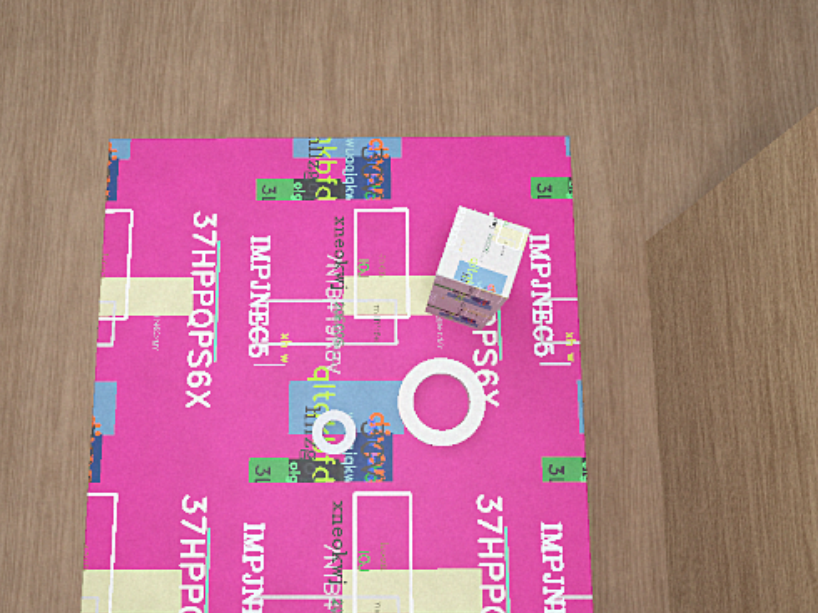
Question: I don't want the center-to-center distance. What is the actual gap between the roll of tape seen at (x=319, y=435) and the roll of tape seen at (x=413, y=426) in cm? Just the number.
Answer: 6.1

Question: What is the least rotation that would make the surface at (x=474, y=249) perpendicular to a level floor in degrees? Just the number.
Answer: 90

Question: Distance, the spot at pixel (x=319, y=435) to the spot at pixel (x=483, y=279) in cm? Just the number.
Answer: 33.8

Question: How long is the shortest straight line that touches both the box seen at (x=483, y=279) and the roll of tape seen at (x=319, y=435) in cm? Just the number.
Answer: 17.6

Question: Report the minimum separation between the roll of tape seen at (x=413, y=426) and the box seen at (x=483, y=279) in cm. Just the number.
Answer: 5.3

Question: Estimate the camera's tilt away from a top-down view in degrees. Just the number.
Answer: 10

